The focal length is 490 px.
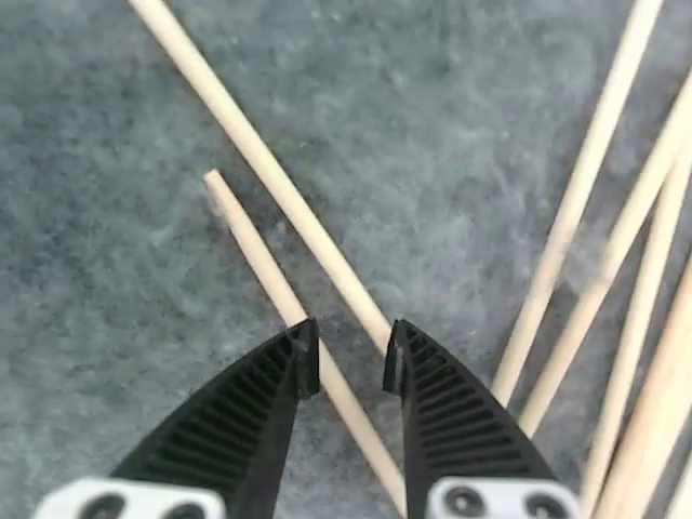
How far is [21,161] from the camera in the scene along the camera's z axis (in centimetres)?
12.5

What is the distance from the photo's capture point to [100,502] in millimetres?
71

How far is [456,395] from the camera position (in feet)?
0.34

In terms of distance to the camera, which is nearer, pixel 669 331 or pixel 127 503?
pixel 127 503

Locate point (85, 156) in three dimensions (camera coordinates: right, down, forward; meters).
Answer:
(-0.066, -0.025, 0.126)

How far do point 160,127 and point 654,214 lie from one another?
14.1 centimetres

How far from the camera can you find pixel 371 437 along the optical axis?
0.483 feet

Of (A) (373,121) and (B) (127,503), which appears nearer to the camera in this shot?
(B) (127,503)

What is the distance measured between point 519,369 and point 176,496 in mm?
111

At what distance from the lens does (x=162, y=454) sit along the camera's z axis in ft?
0.28

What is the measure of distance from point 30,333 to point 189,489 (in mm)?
86

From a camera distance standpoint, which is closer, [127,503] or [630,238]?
[127,503]

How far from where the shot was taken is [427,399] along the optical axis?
0.331 ft

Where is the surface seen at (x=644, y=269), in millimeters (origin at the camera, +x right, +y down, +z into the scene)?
(90, 5, 147)

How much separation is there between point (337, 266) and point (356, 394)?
0.130 feet

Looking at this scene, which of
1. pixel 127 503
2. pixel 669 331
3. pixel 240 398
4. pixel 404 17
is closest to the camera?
pixel 127 503

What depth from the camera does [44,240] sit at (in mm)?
130

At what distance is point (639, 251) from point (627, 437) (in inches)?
2.34

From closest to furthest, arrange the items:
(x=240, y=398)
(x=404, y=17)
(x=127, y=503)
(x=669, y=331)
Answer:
(x=127, y=503)
(x=240, y=398)
(x=404, y=17)
(x=669, y=331)

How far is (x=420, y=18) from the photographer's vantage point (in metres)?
0.13

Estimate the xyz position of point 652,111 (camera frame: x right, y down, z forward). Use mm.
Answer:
(88, -40, 139)

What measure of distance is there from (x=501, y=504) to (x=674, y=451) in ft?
0.40

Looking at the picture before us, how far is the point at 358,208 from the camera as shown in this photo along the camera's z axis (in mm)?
137
